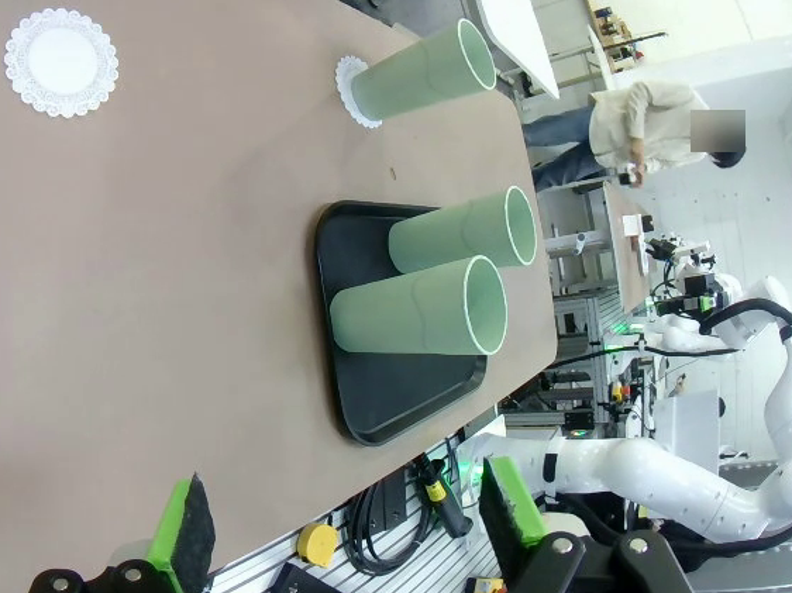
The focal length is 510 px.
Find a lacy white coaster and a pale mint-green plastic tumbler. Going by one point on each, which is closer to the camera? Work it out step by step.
Lacy white coaster: at (61, 61), depth ≈ 31.3 cm
Pale mint-green plastic tumbler: at (446, 307), depth ≈ 40.9 cm
Compare the depths: 31.3 < 40.9
Closer: lacy white coaster
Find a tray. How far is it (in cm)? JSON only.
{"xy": [386, 392], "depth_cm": 56.9}
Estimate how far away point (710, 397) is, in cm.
192.4
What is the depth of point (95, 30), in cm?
33.6
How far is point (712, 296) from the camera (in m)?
0.77
